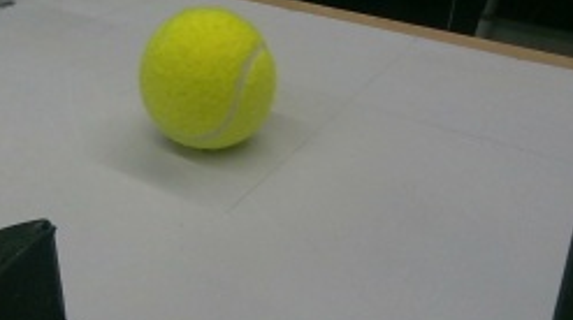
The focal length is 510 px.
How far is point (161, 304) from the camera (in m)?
0.175
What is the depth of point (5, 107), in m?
0.285
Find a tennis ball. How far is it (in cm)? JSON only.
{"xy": [207, 61], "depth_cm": 21.3}
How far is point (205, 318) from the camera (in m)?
0.171
